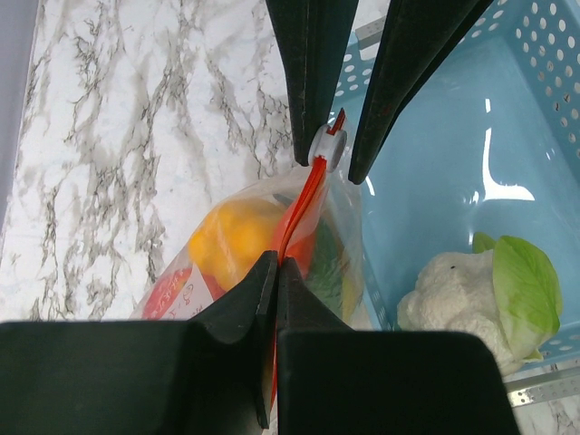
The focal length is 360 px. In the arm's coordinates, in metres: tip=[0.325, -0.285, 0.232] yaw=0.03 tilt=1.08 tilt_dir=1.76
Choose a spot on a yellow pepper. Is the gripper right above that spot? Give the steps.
Yellow pepper: at (234, 235)
Going straight down, the gripper lands at: (347, 277)
Gap right in the image ≈ -0.051 m
Gap up in the image ≈ 0.025 m
Image right, in the arm's axes = (cos(yaw), sin(yaw)) = (cos(0.03), sin(0.03)) = (1.000, 0.030)
Image up, in the arm's axes = (-sin(yaw), cos(yaw)) = (-0.030, 1.000)
Move = gap right * image right + gap up * image up = -0.051 * (1.000, 0.030) + 0.025 * (-0.030, 1.000) = (-0.052, 0.023) m
Goal = tip + move = (0.325, -0.285) + (-0.052, 0.023) = (0.273, -0.262) m
Length of the move = sqrt((-0.052)^2 + 0.023^2) = 0.057 m
Lined up (within 0.02 m)? 0.057 >= 0.02, so no
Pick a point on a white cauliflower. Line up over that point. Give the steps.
White cauliflower: at (451, 298)
Going straight down, the gripper lands at: (347, 277)
Gap right in the image ≈ 0.081 m
Gap up in the image ≈ -0.016 m
Image right, in the arm's axes = (cos(yaw), sin(yaw)) = (cos(0.03), sin(0.03)) = (1.000, 0.030)
Image up, in the arm's axes = (-sin(yaw), cos(yaw)) = (-0.030, 1.000)
Move = gap right * image right + gap up * image up = 0.081 * (1.000, 0.030) + (-0.016) * (-0.030, 1.000) = (0.081, -0.014) m
Goal = tip + move = (0.325, -0.285) + (0.081, -0.014) = (0.406, -0.299) m
Length of the move = sqrt(0.081^2 + (-0.014)^2) = 0.082 m
Lined up before moving (within 0.02 m)? 0.082 >= 0.02, so no
